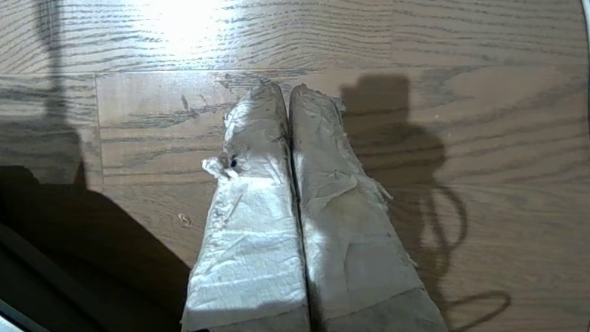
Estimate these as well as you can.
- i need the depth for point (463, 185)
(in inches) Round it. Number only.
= 23
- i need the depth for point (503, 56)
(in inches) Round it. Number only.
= 21
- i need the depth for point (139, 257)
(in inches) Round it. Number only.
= 23
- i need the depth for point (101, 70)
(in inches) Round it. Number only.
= 20
